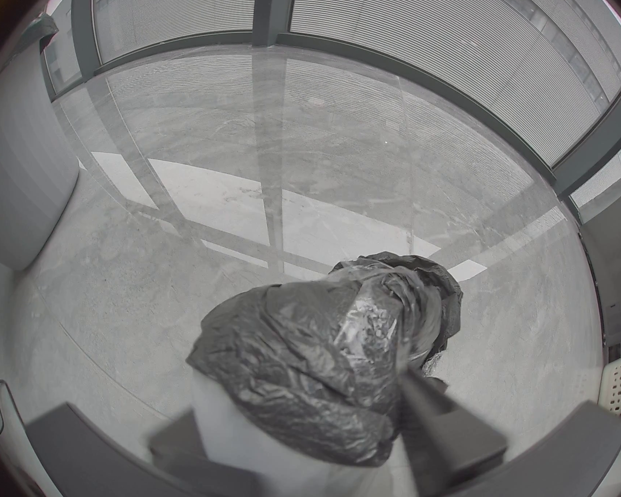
From the viewpoint of this photo, the surface at column 383, row 236 is 18.7 cm away.
Depth comparison of the surface at column 310, row 216 and the surface at column 431, row 231: the farther is the surface at column 431, row 231.
The distance from the surface at column 219, row 134 to the surface at column 431, row 231 is 27.0 cm.
The Euclidean distance from the surface at column 310, row 216 to the surface at column 164, row 200 measures 13.2 cm.
